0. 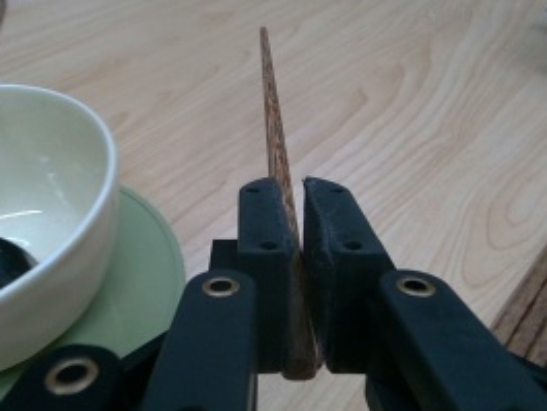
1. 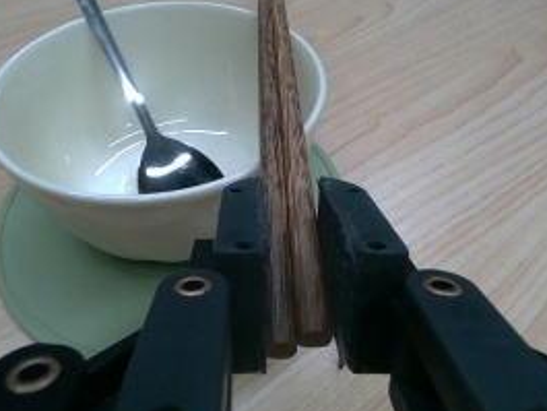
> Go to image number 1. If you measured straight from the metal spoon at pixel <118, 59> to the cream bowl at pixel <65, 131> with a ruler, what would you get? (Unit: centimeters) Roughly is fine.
4 centimeters
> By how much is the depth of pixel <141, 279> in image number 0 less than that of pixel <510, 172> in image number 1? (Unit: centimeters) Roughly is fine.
4 centimeters
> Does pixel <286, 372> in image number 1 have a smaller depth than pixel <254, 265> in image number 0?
no
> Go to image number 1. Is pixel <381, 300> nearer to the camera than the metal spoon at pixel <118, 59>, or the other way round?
pixel <381, 300>
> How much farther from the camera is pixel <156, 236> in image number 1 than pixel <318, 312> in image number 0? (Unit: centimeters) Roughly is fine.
5 centimeters
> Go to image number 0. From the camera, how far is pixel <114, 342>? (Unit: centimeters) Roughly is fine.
18 centimeters
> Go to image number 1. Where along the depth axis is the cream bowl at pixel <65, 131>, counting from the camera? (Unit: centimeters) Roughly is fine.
19 centimeters
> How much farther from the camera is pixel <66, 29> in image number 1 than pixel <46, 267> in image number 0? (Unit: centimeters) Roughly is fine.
6 centimeters
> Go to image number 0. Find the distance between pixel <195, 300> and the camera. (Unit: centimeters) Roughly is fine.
7 centimeters
